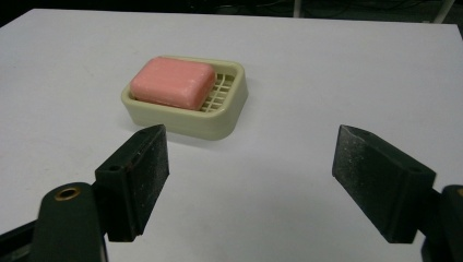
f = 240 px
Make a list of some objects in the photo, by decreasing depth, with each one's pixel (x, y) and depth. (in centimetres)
- pink soap bar: [185, 84]; 22.8 cm
- beige plastic soap dish: [217, 118]; 21.7 cm

